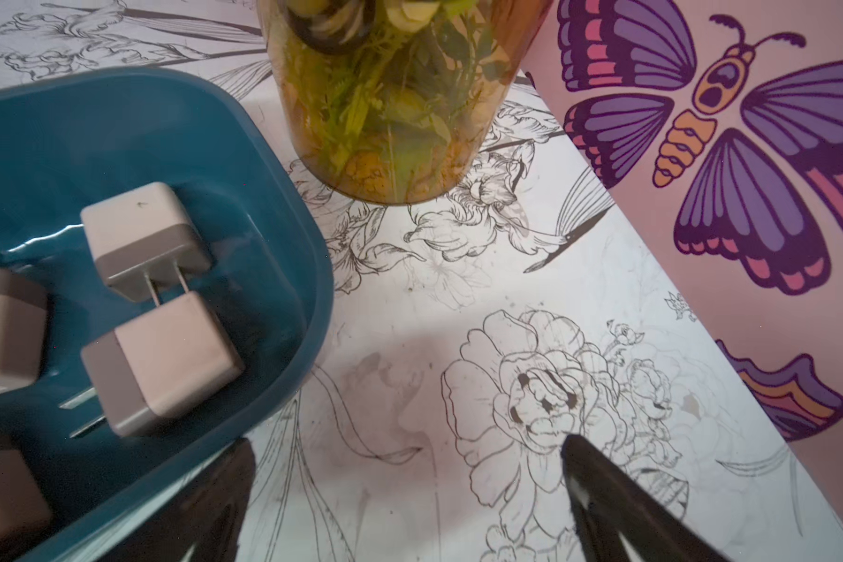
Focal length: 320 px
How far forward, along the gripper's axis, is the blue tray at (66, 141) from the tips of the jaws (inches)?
Roughly 3.9 in
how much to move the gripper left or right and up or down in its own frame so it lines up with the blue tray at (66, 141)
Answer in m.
Left by 0.167 m; up by 0.074 m
